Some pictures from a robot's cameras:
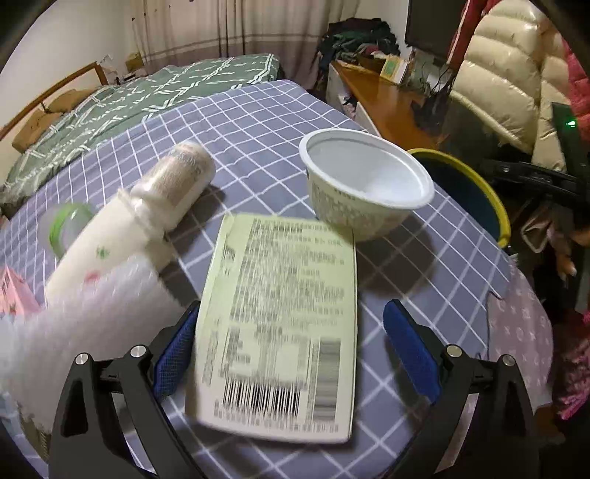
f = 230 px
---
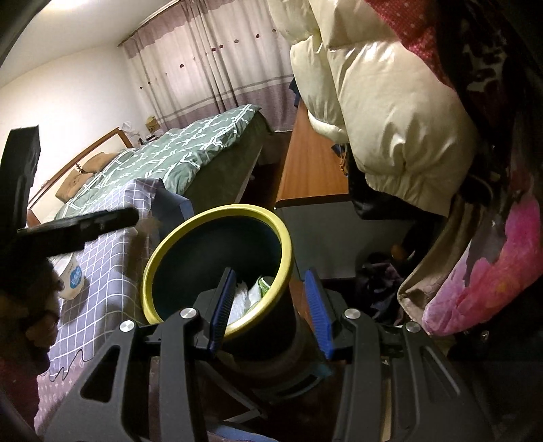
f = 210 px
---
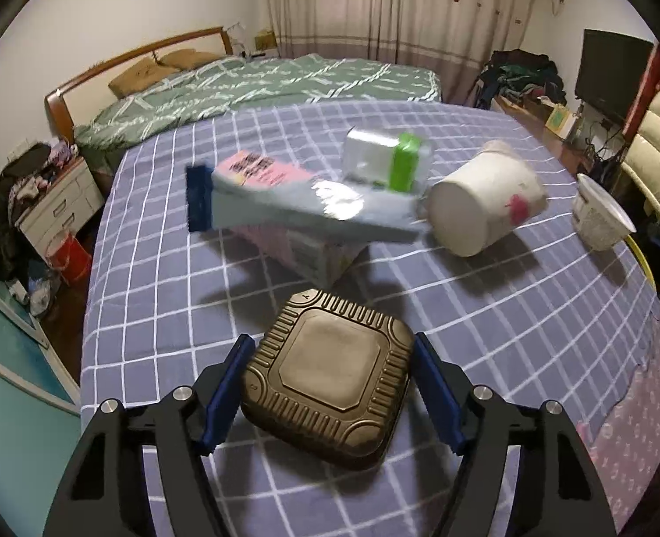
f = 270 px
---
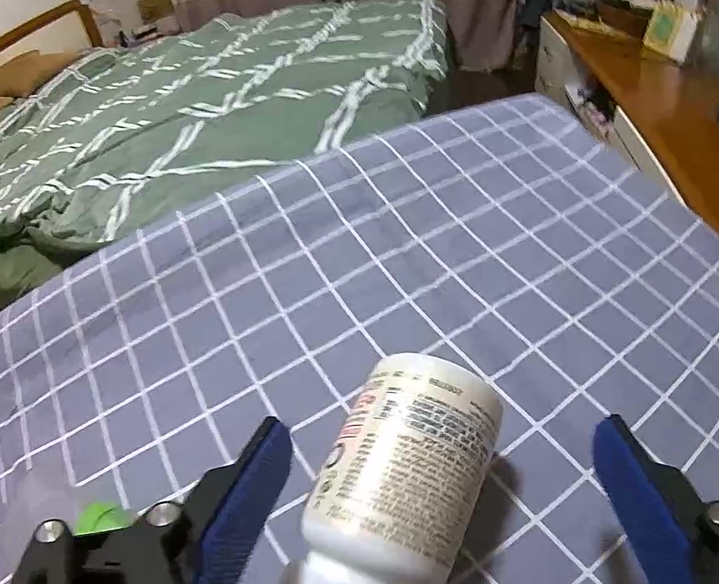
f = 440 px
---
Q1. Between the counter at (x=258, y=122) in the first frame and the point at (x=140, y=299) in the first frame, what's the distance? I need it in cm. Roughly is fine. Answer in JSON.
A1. {"estimate_cm": 25}

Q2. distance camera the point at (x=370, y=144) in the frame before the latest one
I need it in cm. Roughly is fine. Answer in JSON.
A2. {"estimate_cm": 19}

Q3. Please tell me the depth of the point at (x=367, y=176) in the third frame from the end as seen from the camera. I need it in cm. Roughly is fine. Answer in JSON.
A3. {"estimate_cm": 16}

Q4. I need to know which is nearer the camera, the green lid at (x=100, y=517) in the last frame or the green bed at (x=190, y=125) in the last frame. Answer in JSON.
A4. {"estimate": "green lid"}

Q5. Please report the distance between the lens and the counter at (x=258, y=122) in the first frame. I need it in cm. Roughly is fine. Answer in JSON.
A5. {"estimate_cm": 25}

